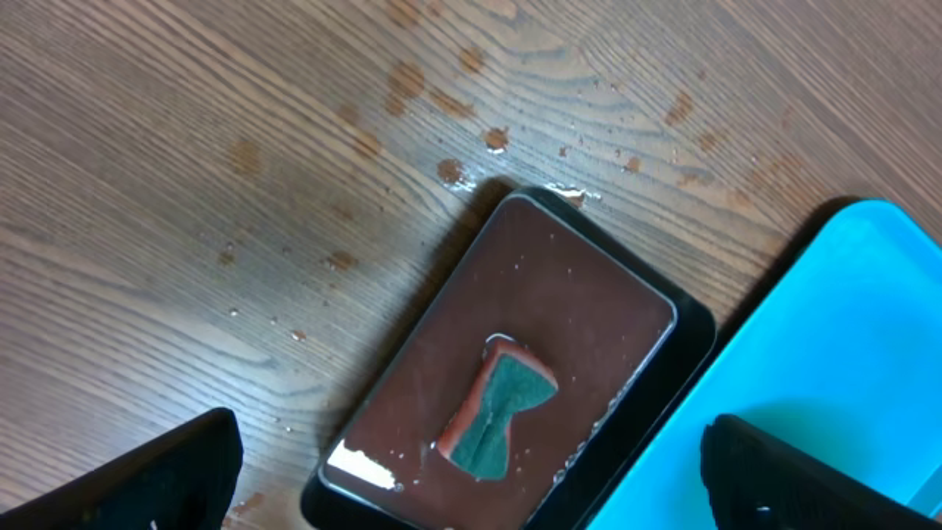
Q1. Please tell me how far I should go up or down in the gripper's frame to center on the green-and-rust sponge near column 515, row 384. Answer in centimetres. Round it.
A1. down 15 centimetres

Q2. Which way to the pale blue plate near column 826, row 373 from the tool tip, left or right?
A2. right

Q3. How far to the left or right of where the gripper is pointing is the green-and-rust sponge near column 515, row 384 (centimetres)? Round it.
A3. right 3 centimetres

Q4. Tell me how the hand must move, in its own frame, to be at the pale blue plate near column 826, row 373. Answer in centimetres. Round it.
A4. right 30 centimetres, then down 19 centimetres, then forward 25 centimetres

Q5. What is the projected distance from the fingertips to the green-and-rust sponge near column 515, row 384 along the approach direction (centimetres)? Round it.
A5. approx. 19 centimetres

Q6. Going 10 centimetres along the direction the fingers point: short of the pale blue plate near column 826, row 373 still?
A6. yes

